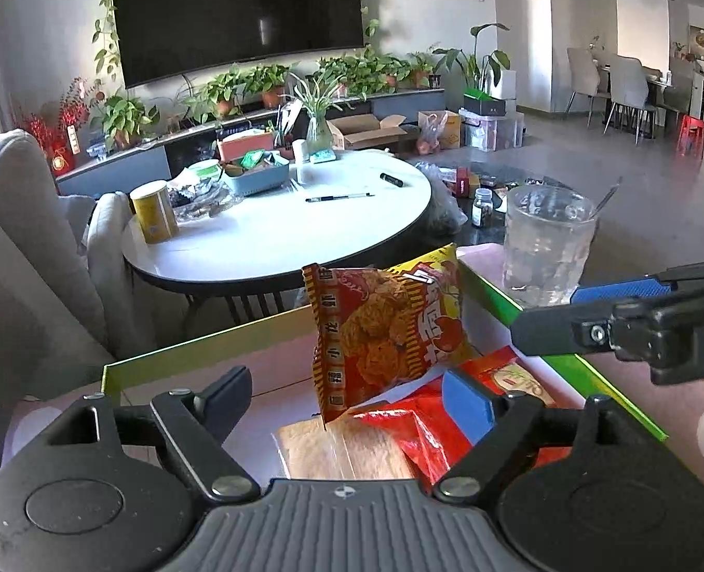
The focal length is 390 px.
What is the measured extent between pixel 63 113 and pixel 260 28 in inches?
49.51

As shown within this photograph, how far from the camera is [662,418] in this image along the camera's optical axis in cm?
21.3

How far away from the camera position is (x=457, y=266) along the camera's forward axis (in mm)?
276

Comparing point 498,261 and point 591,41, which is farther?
point 591,41

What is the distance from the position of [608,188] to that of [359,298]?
8.164 ft

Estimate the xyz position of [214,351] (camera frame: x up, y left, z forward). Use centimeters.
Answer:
(-4.3, 9.0, 24.4)

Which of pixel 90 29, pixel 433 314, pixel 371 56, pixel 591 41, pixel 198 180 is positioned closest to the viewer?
pixel 433 314

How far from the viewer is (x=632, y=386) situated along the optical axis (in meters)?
0.24

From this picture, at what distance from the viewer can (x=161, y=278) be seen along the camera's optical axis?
2.091 ft

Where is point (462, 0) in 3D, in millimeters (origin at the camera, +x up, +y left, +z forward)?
(2293, -905, 2421)

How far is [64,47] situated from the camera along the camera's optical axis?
1398 mm

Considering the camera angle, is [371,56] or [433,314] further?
[371,56]

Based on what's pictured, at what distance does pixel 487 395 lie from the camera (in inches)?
4.23

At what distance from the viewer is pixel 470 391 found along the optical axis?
4.54 inches

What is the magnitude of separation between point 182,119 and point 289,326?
2200mm

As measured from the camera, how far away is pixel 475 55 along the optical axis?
2.53m

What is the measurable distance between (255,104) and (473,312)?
2189mm

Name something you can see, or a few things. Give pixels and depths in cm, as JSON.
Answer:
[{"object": "yellow packet", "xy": [441, 272], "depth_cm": 25.8}, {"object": "green-rimmed box", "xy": [200, 345], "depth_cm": 23.8}, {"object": "red packet", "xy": [413, 428], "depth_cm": 18.7}, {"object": "orange snack packet", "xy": [376, 335], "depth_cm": 22.0}, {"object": "tan flat packet", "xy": [345, 449], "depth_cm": 21.0}]
